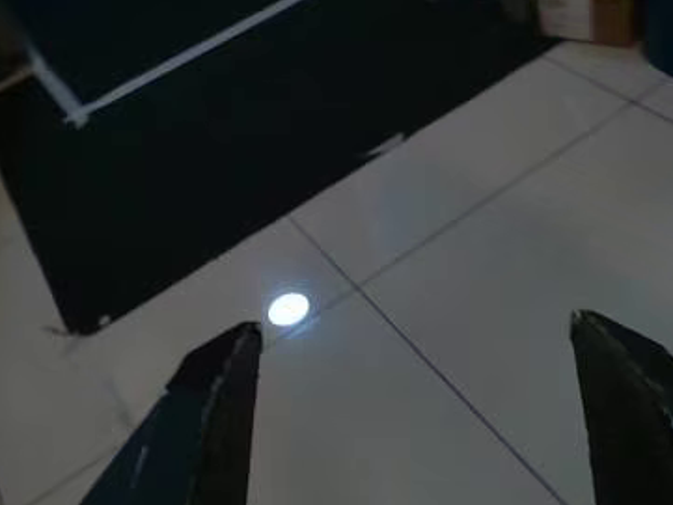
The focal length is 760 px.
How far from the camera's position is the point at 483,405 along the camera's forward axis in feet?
2.842

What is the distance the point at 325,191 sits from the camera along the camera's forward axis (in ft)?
3.820

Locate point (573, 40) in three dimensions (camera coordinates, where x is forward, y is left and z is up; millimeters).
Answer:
(1257, -394, 353)

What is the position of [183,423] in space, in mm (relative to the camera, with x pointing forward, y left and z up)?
(82, 16, -18)

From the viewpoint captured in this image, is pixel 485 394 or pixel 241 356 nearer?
pixel 241 356

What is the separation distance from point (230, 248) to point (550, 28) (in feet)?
2.114

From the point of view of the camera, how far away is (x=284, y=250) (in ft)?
3.621

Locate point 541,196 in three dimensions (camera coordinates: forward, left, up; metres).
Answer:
(1.045, -0.283, 0.077)

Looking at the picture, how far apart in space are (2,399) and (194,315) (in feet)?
0.922

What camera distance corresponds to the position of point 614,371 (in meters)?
0.094

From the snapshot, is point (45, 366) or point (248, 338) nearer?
point (248, 338)

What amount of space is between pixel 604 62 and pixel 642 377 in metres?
1.222

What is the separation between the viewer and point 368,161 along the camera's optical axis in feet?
3.888

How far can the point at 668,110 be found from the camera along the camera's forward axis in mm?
1091

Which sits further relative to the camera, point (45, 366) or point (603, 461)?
point (45, 366)

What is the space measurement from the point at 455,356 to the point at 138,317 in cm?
45.7

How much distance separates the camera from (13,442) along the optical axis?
99.3 cm

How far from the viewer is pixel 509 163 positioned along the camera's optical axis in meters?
1.103

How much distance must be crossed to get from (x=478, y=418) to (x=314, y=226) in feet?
1.297

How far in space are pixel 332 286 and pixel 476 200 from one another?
0.237 metres

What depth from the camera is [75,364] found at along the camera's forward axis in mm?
1059
